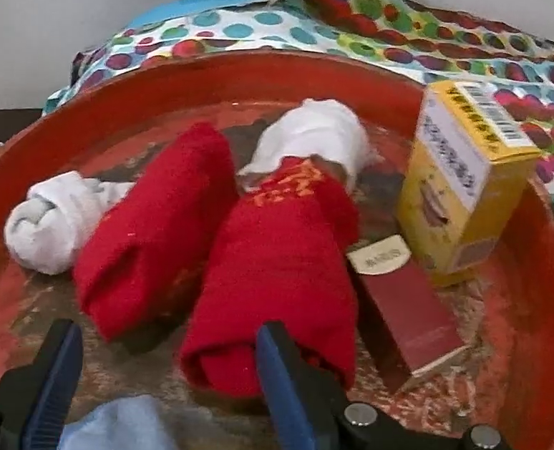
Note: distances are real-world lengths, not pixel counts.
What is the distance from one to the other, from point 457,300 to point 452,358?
0.161 feet

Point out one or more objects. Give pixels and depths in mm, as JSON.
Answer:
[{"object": "flat dark red box", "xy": [412, 311], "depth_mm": 175}, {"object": "upright yellow box", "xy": [462, 175], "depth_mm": 166}]

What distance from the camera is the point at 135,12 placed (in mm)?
442

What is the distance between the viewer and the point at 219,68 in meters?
0.289

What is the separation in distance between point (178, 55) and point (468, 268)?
0.254 m

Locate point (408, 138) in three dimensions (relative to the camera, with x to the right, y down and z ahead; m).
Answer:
(0.090, -0.056, 0.283)

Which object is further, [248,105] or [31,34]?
[31,34]

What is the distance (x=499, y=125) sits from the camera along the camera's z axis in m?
0.159

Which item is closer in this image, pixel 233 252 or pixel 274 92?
pixel 233 252

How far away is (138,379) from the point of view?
0.179 metres

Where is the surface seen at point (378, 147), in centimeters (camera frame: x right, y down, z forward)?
(6.8, -4.9, 28.1)

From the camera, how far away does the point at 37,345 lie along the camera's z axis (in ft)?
0.603

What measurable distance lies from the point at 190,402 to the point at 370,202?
0.146m

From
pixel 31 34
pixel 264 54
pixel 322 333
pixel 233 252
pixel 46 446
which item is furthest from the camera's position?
pixel 31 34

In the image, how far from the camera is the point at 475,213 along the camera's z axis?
0.551 ft

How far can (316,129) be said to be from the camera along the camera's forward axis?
0.707 feet

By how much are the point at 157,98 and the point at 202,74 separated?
0.119 ft

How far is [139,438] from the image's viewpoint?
0.132 meters
